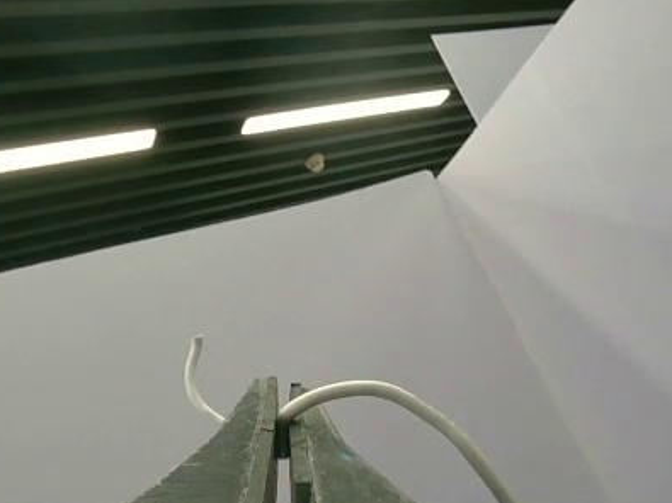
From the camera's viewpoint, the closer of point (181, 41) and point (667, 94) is point (667, 94).
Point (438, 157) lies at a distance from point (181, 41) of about 236.0 cm.
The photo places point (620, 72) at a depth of 65.7 cm.
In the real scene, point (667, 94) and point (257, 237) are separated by 44.7 cm, point to point.
